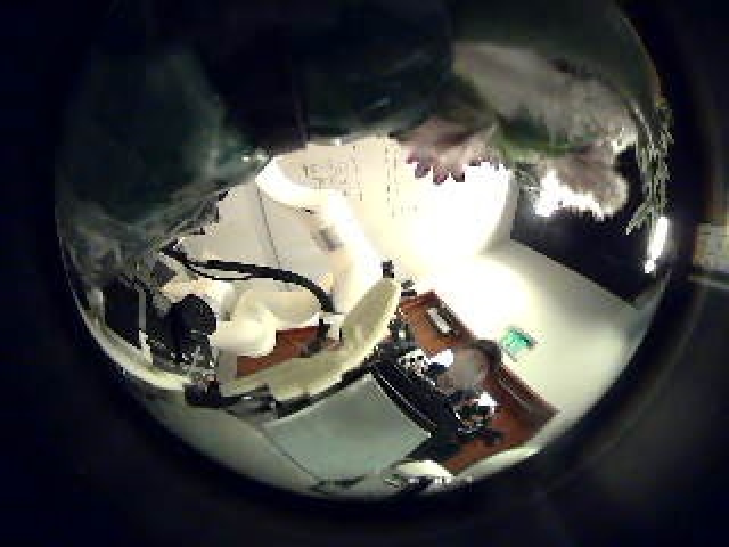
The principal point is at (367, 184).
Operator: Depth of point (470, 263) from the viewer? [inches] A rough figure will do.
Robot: 65 in
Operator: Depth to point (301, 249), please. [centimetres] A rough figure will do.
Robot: 113 cm
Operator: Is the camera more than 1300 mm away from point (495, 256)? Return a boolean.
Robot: true
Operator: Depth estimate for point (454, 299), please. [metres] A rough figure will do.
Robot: 1.26 m
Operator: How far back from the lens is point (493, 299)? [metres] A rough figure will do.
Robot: 1.16 m
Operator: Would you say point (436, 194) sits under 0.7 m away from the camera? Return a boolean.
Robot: false
